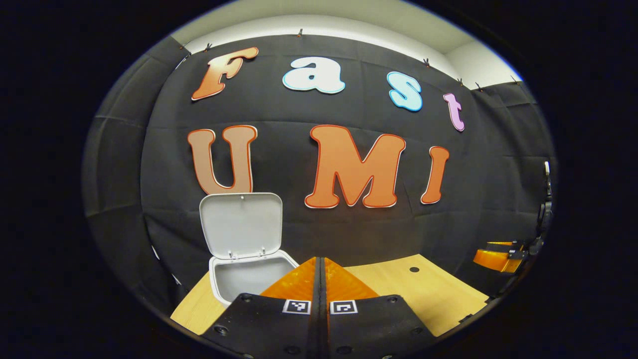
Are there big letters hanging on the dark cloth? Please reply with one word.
Yes
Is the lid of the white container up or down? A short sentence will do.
The lid of the white container is up, so it is open.
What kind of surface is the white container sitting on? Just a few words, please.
A light wooden tabletop
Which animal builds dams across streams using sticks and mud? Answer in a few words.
The beaver
whats closer to the camera pixel (402, 250) or pixel (361, 99)
Use a full sentence.
Looking at pixel (402, 250) and pixel (361, 99), the camera sits closer to pixel (361, 99).
Determine the distance from the bin near (249, 279) to pixel (293, 159). A rough figure will do. Use a full sentence.
The real-world distance between the bin near (249, 279) and pixel (293, 159) is approximately 0.47 m.
Compute the norm of the vector from pixel (361, 99) to pixel (402, 250). A rough figure will do. Use a full sentence.
The vector from pixel (361, 99) to pixel (402, 250) has a length of 0.86 m.
Camera-to-bin near (249, 279) range? A rough figure will do. Use a full sentence.
The camera sees the bin near (249, 279) at a depth of 0.38 m.
